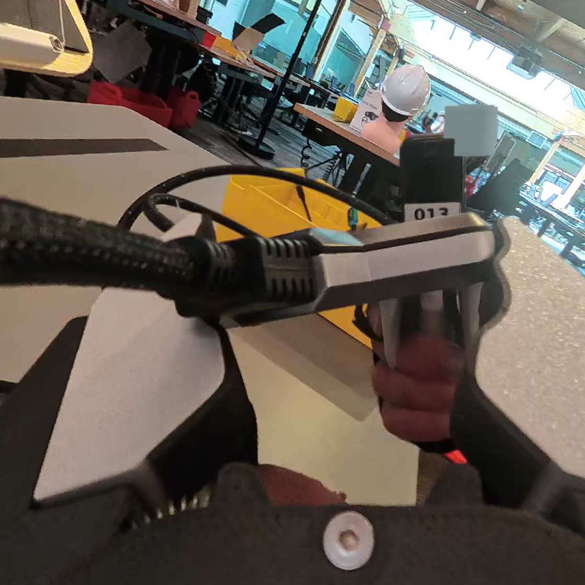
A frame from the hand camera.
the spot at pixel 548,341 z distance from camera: 0.075 m
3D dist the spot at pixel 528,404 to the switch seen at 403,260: 0.043 m
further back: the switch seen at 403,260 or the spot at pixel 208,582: The switch seen at 403,260
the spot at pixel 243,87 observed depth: 4.240 m
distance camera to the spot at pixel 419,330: 0.226 m
